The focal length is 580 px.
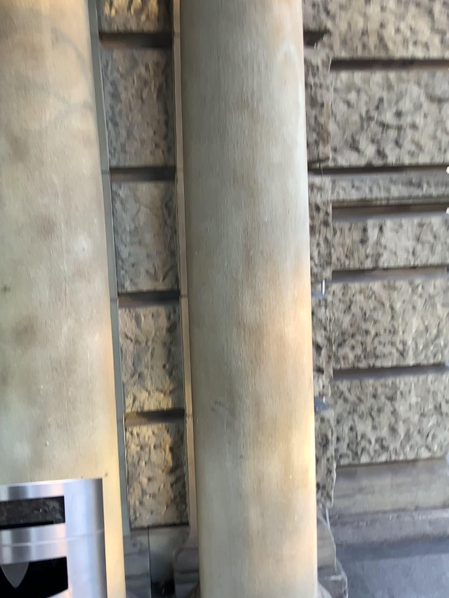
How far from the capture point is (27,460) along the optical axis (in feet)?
5.65

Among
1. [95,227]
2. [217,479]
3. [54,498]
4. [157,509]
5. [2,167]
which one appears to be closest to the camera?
[54,498]

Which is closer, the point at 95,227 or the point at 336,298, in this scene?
the point at 95,227

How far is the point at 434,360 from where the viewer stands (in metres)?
3.04

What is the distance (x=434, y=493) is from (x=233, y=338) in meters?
1.97

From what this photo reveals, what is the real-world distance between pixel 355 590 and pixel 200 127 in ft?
7.19

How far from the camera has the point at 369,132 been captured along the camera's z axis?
2810 mm

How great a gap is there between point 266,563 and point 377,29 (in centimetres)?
239

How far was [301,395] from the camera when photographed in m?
1.86

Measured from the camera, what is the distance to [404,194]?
2879mm

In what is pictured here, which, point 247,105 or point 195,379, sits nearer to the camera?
point 247,105

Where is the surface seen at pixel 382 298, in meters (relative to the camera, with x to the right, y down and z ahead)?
(0.80, -0.01, 2.94)

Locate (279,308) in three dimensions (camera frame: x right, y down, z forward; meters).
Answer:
(0.17, 0.03, 1.78)

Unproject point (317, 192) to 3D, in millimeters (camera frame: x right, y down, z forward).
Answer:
(460, -528, 2836)

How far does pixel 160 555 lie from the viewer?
2468 mm

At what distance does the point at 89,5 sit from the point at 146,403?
153 centimetres

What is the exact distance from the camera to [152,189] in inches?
90.7

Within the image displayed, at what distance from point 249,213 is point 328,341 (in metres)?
1.38

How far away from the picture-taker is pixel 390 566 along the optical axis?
2.88 meters

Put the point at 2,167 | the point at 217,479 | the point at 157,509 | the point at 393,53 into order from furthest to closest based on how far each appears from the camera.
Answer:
the point at 393,53
the point at 157,509
the point at 217,479
the point at 2,167

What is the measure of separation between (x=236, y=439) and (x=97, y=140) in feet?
3.39

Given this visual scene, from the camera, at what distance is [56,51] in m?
1.62

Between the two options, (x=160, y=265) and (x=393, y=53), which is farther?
(x=393, y=53)
